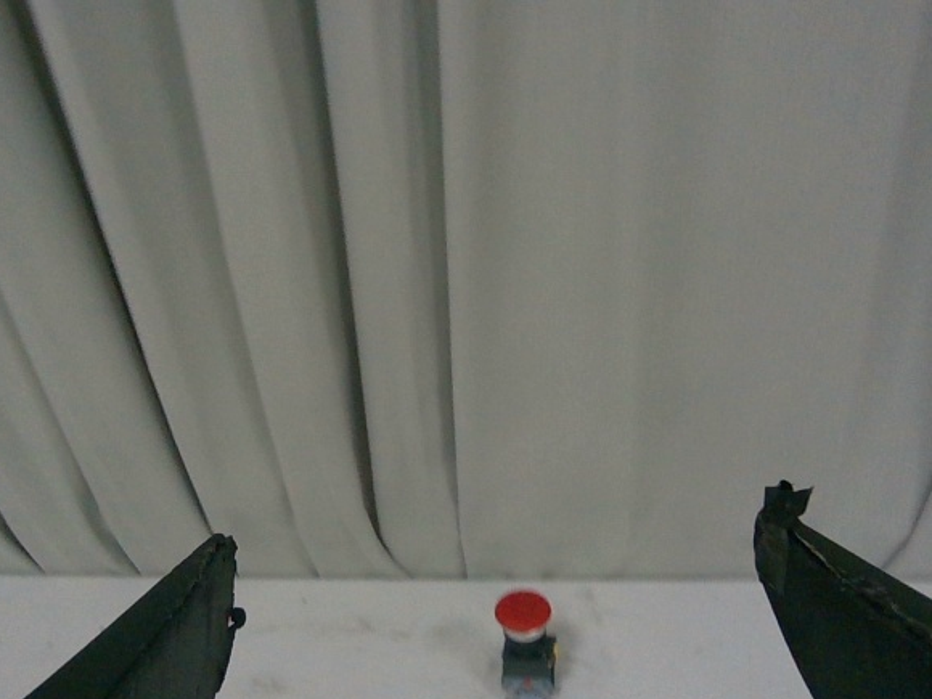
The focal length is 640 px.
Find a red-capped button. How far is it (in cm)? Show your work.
Pixel: (523, 611)
Endpoints: (495, 612), (550, 612)
Size in the image = 550 - 495 = 55 px
Physical size ≈ 3.6 cm
Distance = focal length × physical size / size in the image = 640 × 3.6 / 55 = 41.9 cm
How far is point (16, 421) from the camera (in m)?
0.57
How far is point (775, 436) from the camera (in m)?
0.44
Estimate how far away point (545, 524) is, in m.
0.52
